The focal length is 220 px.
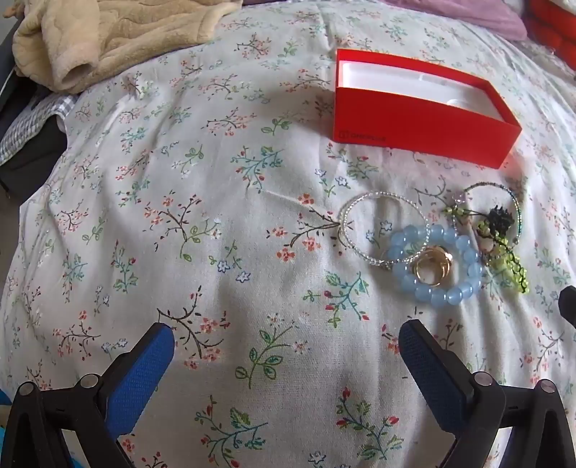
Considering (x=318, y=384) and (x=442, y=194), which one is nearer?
(x=318, y=384)

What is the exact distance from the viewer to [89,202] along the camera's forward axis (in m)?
0.243

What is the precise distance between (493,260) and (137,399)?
0.767ft

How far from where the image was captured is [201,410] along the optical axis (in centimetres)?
12.9

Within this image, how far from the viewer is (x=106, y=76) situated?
1.271 feet

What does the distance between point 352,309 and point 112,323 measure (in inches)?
7.14

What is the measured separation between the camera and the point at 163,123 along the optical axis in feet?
0.957

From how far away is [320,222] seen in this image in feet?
0.606

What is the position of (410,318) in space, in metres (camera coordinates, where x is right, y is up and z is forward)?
(0.077, -0.049, 0.150)

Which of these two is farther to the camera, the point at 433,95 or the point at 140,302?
the point at 433,95

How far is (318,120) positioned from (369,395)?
23.3 cm

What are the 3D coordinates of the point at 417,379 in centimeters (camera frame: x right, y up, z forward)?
(5.1, -5.4, 8.4)

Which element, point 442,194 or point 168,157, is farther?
point 168,157

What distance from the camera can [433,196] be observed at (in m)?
0.186

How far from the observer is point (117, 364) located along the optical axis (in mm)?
70

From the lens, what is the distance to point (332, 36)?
0.310 meters

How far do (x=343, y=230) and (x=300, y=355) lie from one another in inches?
3.52

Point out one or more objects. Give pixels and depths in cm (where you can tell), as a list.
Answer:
- open red box (413, 122): 18.8 cm
- blue bead bracelet (437, 292)
- clear bead bracelet (381, 201)
- dark bead bracelet (498, 215)
- beige blanket (107, 32)
